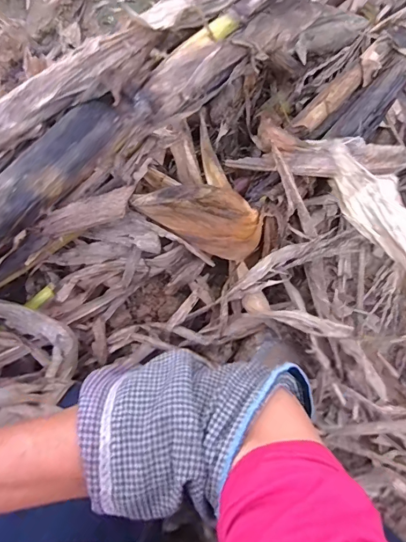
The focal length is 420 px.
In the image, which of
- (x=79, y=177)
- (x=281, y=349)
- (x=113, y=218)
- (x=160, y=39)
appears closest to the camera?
(x=79, y=177)

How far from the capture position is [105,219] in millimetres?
524

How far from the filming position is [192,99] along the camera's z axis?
15.32 inches

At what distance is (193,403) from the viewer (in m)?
0.287

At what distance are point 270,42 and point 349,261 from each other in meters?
0.333

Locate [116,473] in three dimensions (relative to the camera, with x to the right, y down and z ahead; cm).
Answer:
(-5.2, 11.9, 27.0)

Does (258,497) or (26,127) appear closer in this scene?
(258,497)

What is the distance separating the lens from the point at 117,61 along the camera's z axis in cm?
38.1

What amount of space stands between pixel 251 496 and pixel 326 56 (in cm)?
57.6

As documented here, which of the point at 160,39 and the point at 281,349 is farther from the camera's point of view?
the point at 281,349

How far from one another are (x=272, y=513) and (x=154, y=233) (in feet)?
1.231

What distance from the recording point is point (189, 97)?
1.266 ft

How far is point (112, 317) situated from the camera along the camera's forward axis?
22.46 inches

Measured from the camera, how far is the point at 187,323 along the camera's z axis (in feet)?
1.999

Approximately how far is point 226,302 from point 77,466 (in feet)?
1.056

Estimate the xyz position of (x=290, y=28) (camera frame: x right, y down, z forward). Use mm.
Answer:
(115, -317, 516)

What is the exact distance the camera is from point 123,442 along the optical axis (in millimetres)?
273

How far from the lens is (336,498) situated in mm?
229

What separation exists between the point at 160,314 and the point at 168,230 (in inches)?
4.69

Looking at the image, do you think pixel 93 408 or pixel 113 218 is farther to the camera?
pixel 113 218

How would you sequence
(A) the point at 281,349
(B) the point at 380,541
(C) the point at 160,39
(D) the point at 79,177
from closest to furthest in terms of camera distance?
(B) the point at 380,541
(D) the point at 79,177
(C) the point at 160,39
(A) the point at 281,349

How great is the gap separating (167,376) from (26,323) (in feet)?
0.969

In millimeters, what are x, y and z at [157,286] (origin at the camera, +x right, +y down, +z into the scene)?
(-62, 20, 585)
